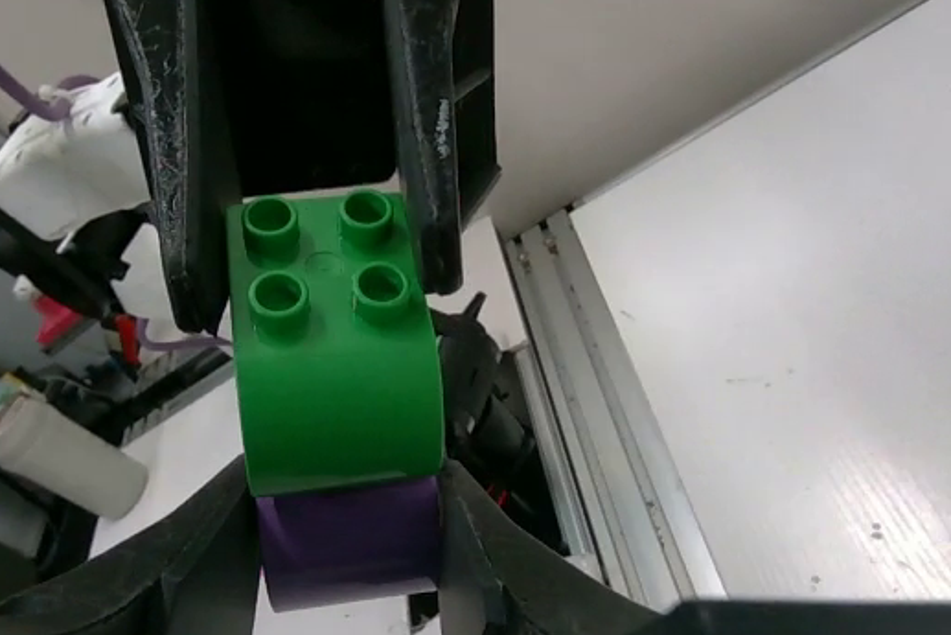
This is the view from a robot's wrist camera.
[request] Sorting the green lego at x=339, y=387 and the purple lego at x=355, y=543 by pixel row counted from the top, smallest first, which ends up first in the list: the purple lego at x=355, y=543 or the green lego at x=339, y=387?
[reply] The green lego.
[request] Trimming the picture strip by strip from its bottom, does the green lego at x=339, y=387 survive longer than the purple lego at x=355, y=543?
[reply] Yes.
